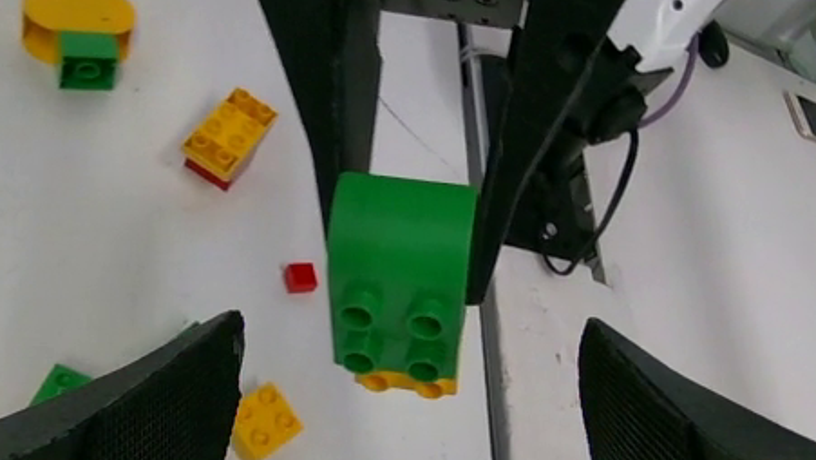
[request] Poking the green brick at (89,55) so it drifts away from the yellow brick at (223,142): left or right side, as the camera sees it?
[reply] right
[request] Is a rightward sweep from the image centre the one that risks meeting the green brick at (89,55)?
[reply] no
